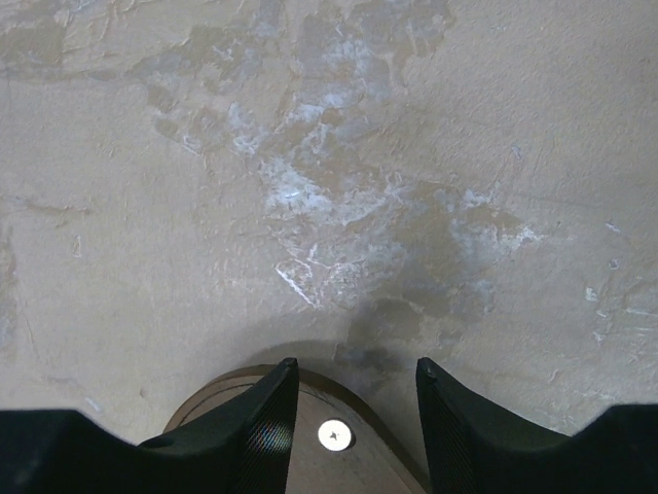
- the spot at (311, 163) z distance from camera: 17.9 cm.
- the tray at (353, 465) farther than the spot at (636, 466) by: 12.2 cm.
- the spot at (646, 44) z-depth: 14.6 cm.
